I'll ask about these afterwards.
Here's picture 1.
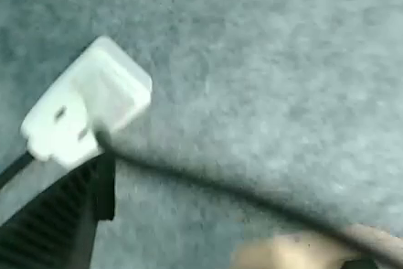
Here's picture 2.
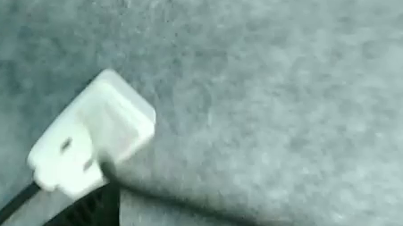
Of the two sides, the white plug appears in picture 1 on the left.
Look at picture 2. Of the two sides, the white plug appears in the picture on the left.
